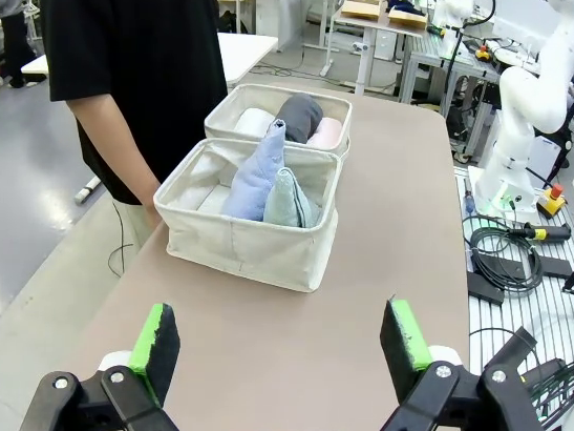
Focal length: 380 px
The point at (442,121) is at a depth of 109.8 centimeters.
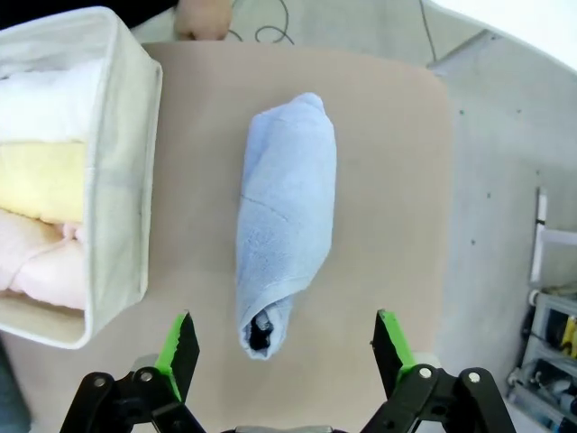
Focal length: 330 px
The point at (325,41) is at a depth of 125.8 centimeters.
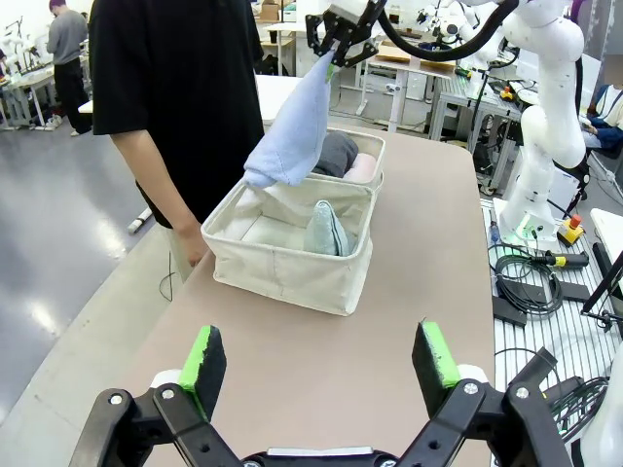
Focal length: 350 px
The point at (77,271) is at a depth of 181.9 centimeters.
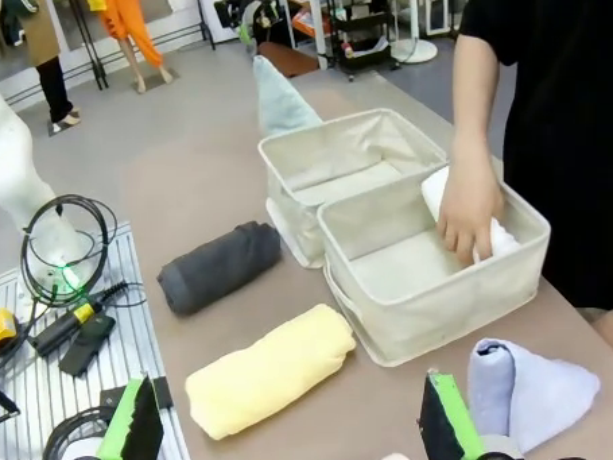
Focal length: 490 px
The point at (115,54) is at a depth of 401.6 centimeters.
